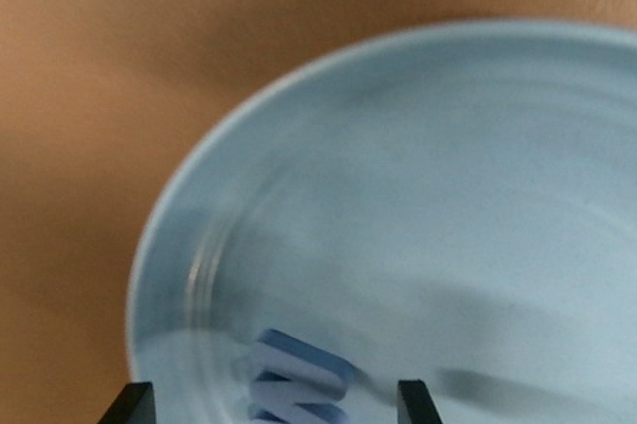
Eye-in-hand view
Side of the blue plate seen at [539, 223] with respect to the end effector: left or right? Right.
